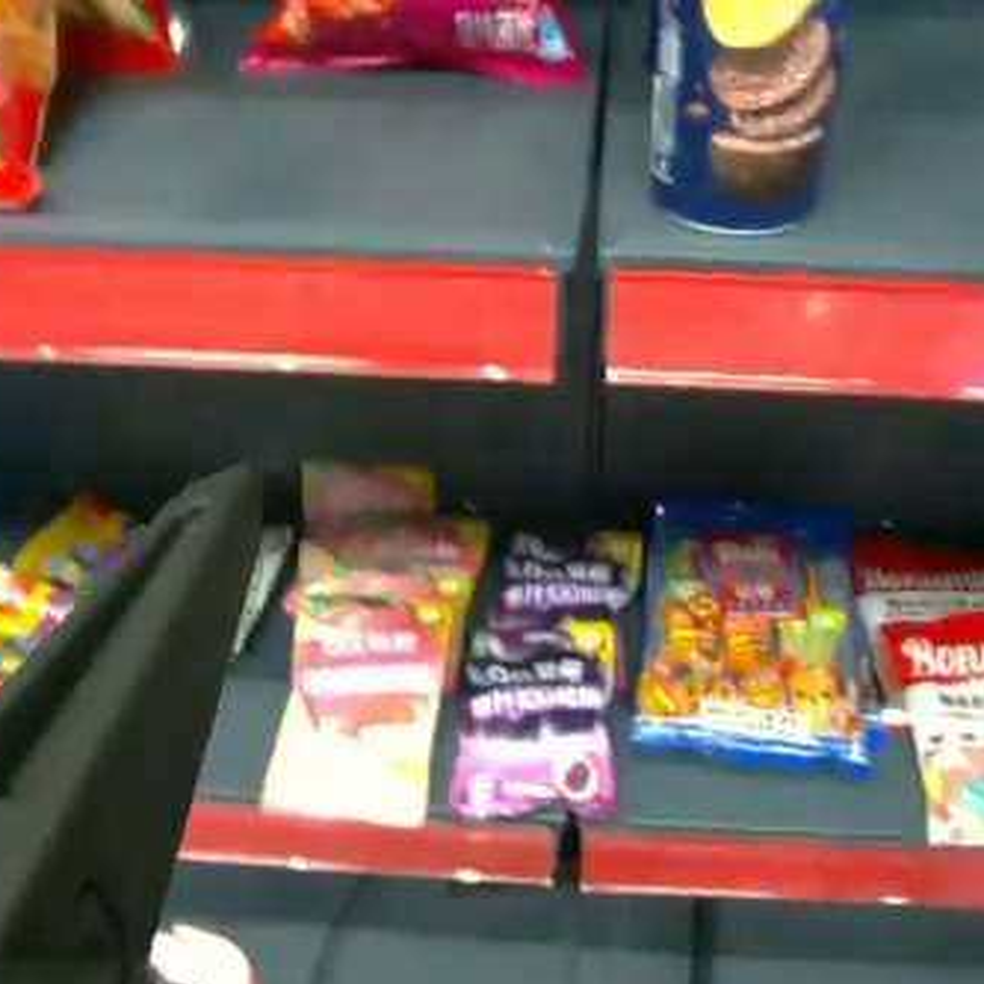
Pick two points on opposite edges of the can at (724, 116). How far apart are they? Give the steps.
True size ≈ 6.3 cm
Endpoints: (654, 116), (828, 116)
Apparent size = 828 - 654 = 174 px
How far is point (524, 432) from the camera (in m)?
0.77
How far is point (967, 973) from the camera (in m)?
0.98
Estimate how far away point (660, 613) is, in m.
0.71
